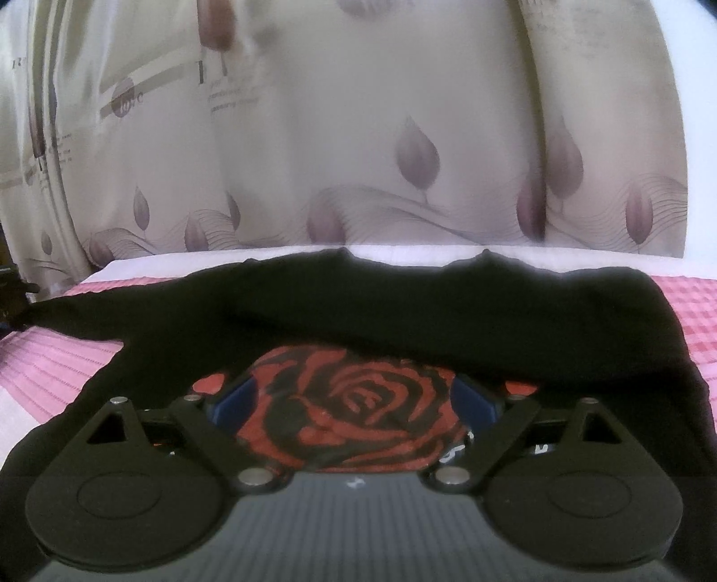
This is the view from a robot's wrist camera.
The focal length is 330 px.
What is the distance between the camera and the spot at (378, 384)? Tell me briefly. About 18.9 cm.
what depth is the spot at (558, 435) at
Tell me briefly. It's about 7.2 cm away.
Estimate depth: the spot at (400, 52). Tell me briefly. Approximately 29.2 cm.
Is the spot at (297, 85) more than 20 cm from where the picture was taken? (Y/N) Y
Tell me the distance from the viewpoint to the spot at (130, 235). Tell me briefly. Around 53.0 cm.
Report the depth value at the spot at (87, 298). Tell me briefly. It's about 37.4 cm away.
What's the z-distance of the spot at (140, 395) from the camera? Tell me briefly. I'd say 18.0 cm.
